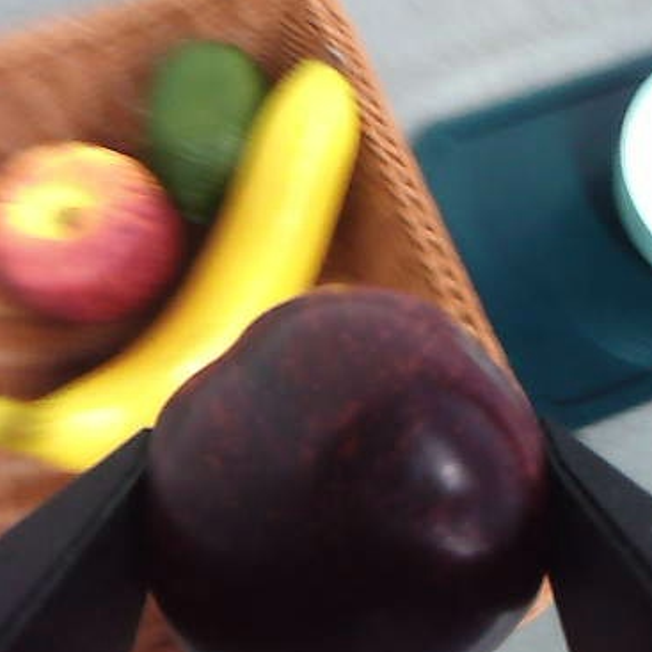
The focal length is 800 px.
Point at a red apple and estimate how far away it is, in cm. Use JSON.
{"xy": [79, 230], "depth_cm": 30.2}
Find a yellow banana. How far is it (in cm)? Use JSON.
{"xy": [263, 253], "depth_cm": 31.8}
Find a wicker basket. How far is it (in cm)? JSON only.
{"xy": [63, 79], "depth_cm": 36.3}
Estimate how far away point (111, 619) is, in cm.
9.7
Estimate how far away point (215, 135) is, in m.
0.334
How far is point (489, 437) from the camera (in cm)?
9.5
